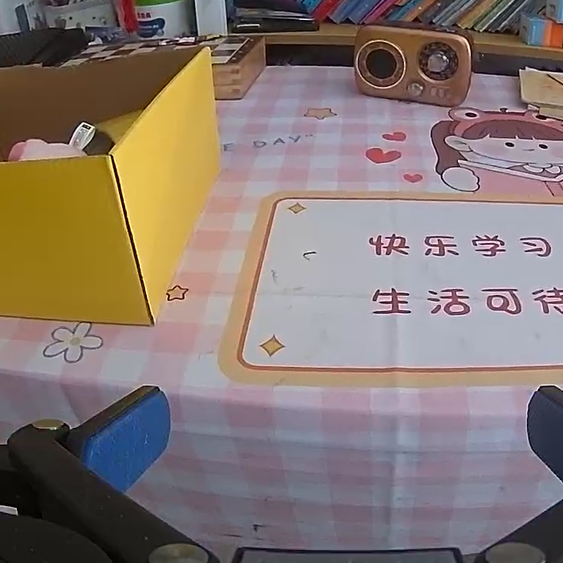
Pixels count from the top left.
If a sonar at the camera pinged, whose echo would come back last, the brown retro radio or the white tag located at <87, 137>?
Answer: the brown retro radio
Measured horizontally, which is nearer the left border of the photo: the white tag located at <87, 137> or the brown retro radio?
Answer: the white tag
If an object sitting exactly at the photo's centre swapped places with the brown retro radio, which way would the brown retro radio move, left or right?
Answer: left
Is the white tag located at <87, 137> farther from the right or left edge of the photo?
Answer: right
